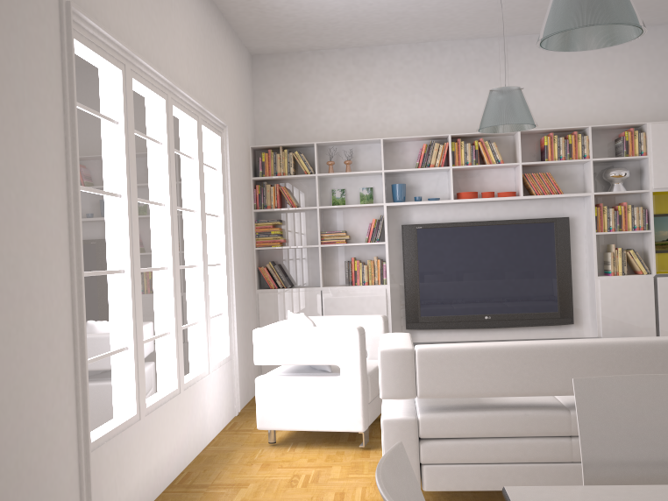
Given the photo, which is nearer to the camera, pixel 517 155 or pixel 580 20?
pixel 580 20

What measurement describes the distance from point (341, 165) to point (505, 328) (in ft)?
7.77

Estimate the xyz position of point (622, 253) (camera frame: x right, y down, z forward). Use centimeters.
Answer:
(279, 3, 765)

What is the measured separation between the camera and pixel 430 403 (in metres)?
4.19

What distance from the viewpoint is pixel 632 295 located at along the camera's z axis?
24.9 ft

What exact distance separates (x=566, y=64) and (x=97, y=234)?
5.79 metres

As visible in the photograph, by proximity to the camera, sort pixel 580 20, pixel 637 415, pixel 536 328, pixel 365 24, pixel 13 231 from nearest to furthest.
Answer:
pixel 637 415 → pixel 13 231 → pixel 580 20 → pixel 365 24 → pixel 536 328

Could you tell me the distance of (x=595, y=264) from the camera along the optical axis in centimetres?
762

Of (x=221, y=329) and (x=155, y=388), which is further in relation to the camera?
(x=221, y=329)

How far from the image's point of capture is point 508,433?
3.91 meters

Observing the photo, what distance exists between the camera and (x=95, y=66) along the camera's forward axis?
152 inches

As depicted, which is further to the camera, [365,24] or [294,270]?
[294,270]

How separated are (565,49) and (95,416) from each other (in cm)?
283

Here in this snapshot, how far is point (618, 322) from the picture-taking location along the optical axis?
24.9ft

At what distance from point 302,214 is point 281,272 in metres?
0.68

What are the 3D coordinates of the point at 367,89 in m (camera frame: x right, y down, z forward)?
(0.35, -1.68, 8.16)

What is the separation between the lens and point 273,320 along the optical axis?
309 inches

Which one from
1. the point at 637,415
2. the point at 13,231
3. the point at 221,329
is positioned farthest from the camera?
the point at 221,329

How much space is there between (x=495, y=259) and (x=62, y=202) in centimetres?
539

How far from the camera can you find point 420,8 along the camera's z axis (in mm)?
6965

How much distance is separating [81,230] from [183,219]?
2.04 metres

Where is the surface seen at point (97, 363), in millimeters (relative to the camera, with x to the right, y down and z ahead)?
(-1144, 545, 3718)

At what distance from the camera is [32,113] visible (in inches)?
120
